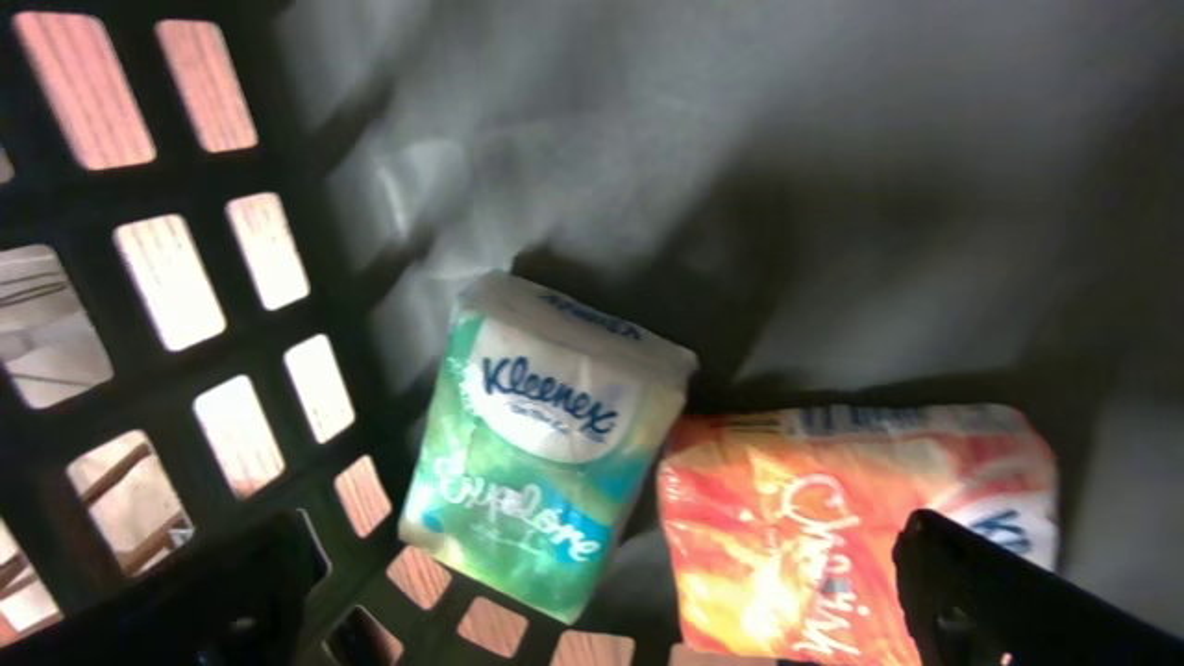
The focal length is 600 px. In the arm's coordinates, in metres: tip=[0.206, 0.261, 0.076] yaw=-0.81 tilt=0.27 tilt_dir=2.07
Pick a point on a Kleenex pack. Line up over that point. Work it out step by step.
Kleenex pack: at (561, 382)
Going straight down, the gripper lands at: (635, 432)
Offset right in the image ≈ -0.017 m
Offset up in the image ≈ 0.010 m
Image right, in the arm's axes = (cos(yaw), sin(yaw)) = (cos(-0.81), sin(-0.81)) = (0.689, -0.724)
Image up, in the arm's axes = (-sin(yaw), cos(yaw)) = (0.724, 0.689)
Move = offset right · image right + offset up · image up = -0.017 · (0.689, -0.724) + 0.010 · (0.724, 0.689) = (-0.004, 0.019) m
Target = tip + move = (0.206, 0.261) + (-0.004, 0.019) = (0.202, 0.280) m
Distance to move = √((-0.004)² + 0.019²) = 0.019 m
Lined up before the move (within 0.02 m)? 0.019 < 0.02, so yes
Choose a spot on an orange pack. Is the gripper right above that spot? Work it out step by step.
Orange pack: at (796, 487)
Going straight down, the gripper lands at: (635, 432)
Offset right in the image ≈ 0.033 m
Offset up in the image ≈ -0.007 m
Image right, in the arm's axes = (cos(yaw), sin(yaw)) = (cos(-0.81), sin(-0.81)) = (0.689, -0.724)
Image up, in the arm's axes = (-sin(yaw), cos(yaw)) = (0.724, 0.689)
Move = offset right · image right + offset up · image up = 0.033 · (0.689, -0.724) + (-0.007) · (0.724, 0.689) = (0.018, -0.029) m
Target = tip + move = (0.206, 0.261) + (0.018, -0.029) = (0.224, 0.232) m
Distance to move = √(0.018² + (-0.029)²) = 0.034 m
Lined up (within 0.02 m)? 0.034 ≥ 0.02, so no
